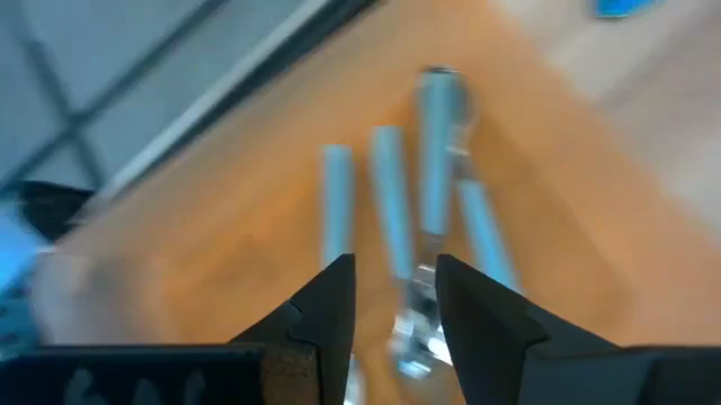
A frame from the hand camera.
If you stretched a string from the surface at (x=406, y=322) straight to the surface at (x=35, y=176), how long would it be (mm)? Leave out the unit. 1817
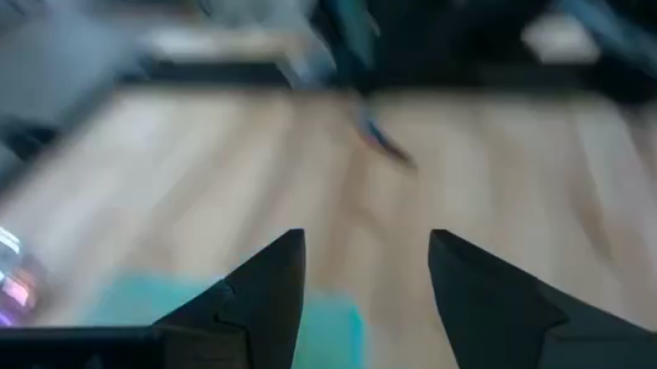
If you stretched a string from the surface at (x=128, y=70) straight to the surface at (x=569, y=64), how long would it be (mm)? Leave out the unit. 616
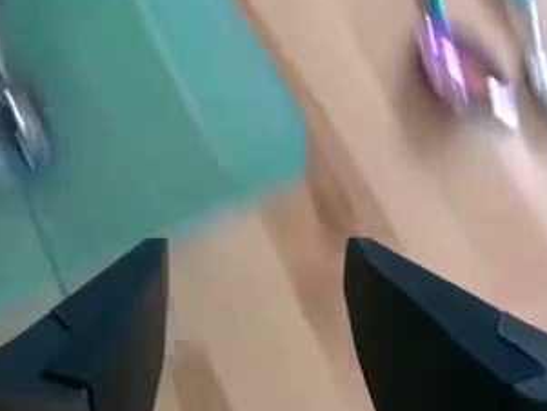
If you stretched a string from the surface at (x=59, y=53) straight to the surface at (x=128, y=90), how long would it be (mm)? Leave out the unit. 34
